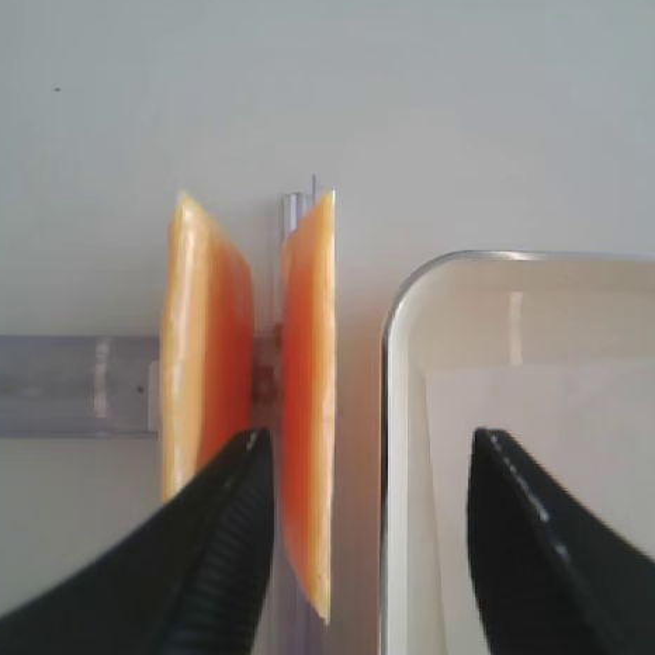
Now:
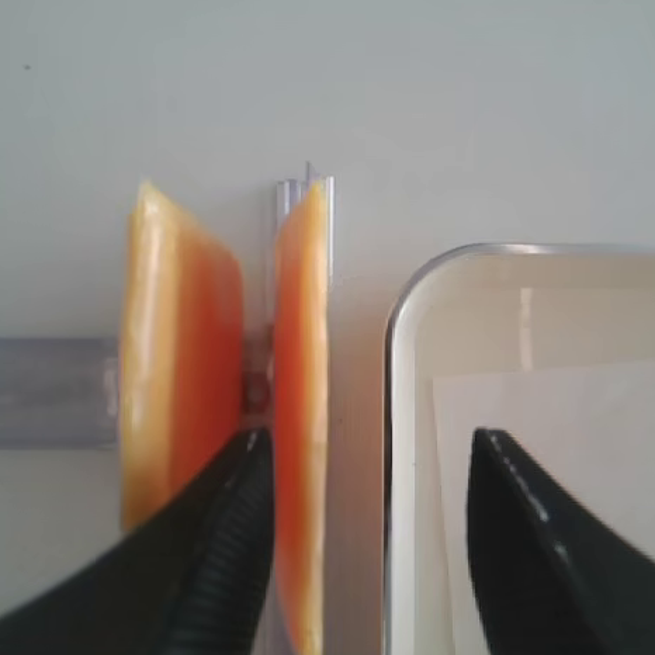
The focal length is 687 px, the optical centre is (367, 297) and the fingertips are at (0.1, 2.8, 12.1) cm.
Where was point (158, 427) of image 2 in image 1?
[192, 412]
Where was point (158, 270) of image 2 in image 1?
[192, 267]
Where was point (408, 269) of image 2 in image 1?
[402, 273]
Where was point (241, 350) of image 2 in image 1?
[252, 346]
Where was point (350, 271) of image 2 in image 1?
[347, 275]
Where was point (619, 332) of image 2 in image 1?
[603, 332]
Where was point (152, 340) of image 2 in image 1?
[188, 329]
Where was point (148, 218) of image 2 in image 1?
[185, 222]
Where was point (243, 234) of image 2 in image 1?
[252, 242]
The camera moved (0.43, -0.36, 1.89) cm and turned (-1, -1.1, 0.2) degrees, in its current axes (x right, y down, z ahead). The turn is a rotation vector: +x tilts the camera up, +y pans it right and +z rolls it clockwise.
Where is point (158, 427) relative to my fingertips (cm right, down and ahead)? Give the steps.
Match in image 1: (192, 412)
Lens distortion: small
Without the rotation = (192, 412) rotated by (1, 1.1, -0.2) degrees = (207, 400)
Shift in x = 207 − 158 = 49 px
Pixels from centre = 207 − 367 = -160 px
Depth = (focal length × move right − pixels from centre × move ahead) / shift = (687 × 0.43 − (-160) × 1.89) / 49 = (295.41 − (-302.4)) / 49 = 597.81 / 49 = 12.2 cm
Right of the camera = (x − centre x) × depth / focal length = (158 − 367) × 12.2 / 687 = -3.7 cm
Down from the camera = (y − centre y) × depth / focal length = (427 − 297) × 12.2 / 687 = 2.3 cm
Offset = (right, down, depth) − fingertips = (-3.7, 2.3, 12.2) − (0.1, 2.8, 12.1) = (-3.8, -0.5, 0.1) cm
If I closed now, would that point be between the fingertips? maybe
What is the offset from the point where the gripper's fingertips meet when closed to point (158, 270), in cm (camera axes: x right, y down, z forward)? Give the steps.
Match in image 1: (192, 267)
Lens distortion: small
Without the rotation = (192, 267) rotated by (1, 1.1, -0.2) degrees = (206, 256)
Shift in x = 206 − 158 = 48 px
Pixels from centre = 206 − 367 = -161 px
Depth = (focal length × move right − pixels from centre × move ahead) / shift = (687 × 0.43 − (-161) × 1.89) / 48 = (295.41 − (-304.29)) / 48 = 599.7 / 48 = 12.5 cm
Right of the camera = (x − centre x) × depth / focal length = (158 − 367) × 12.5 / 687 = -3.8 cm
Down from the camera = (y − centre y) × depth / focal length = (270 − 297) × 12.5 / 687 = -0.5 cm
Offset = (right, down, depth) − fingertips = (-3.8, -0.5, 12.5) − (0.1, 2.8, 12.1) = (-3.9, -3.3, 0.4) cm
If I closed now, would that point be between the fingertips? no
